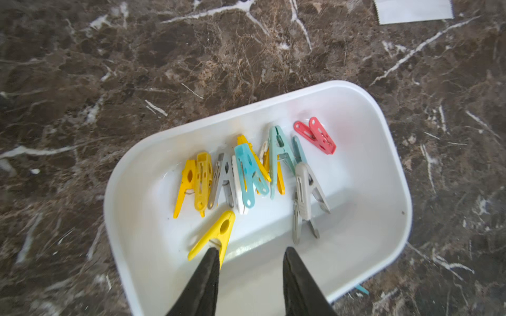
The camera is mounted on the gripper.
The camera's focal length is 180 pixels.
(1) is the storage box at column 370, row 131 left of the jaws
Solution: No
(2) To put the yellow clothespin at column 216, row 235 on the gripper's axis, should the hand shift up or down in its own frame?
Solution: Down
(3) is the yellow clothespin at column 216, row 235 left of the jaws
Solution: Yes
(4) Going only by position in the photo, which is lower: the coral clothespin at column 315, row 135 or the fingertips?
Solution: The fingertips
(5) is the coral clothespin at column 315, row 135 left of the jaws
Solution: No
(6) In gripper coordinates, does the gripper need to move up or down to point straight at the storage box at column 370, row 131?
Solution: Up
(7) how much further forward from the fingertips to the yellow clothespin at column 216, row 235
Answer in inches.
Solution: 2.4 inches
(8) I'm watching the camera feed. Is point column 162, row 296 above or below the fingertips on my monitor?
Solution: Below
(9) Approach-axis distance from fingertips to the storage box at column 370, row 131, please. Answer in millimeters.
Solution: 110 millimeters
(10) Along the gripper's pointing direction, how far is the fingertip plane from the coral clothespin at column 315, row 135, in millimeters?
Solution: 127 millimeters
